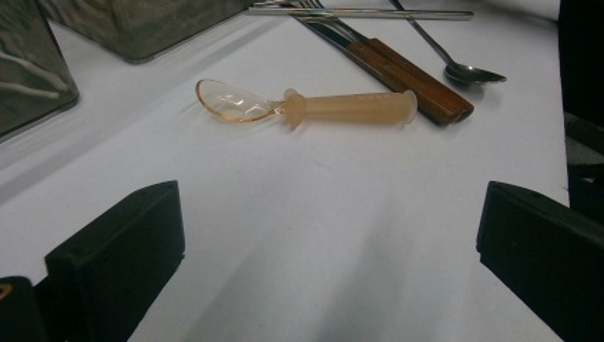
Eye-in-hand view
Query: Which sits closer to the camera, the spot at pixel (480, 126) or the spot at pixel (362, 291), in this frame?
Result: spot at pixel (362, 291)
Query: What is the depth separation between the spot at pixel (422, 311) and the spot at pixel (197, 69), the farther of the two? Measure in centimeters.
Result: 7.7
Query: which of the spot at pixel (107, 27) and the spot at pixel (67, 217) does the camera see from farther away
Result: spot at pixel (107, 27)
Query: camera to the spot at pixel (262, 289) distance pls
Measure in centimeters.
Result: 12.0
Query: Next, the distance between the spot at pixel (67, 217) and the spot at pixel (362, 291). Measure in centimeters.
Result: 12.5
